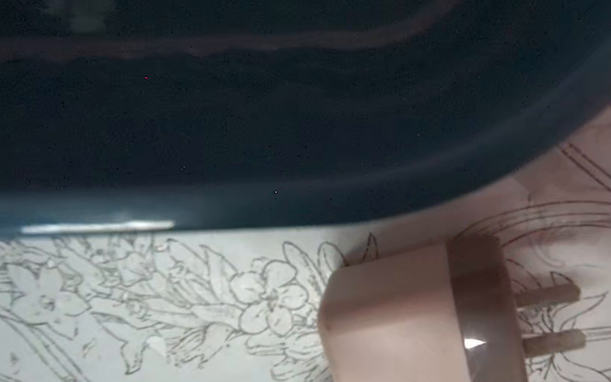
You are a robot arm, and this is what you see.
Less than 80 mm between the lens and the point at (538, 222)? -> No.
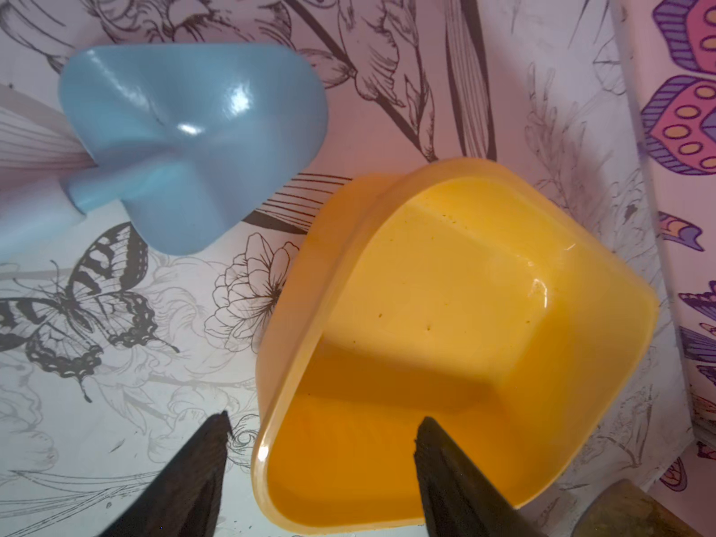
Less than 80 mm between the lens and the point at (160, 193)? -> No.
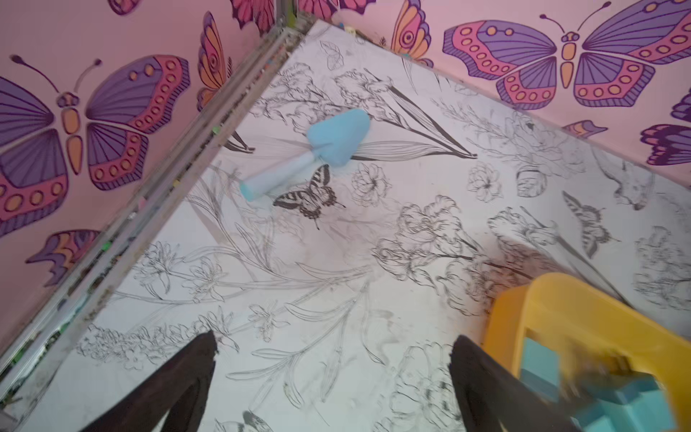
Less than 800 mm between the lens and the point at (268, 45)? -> Yes.
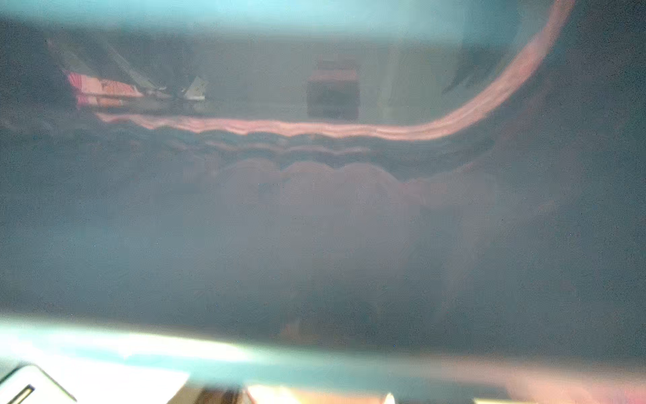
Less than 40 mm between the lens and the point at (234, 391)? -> No.
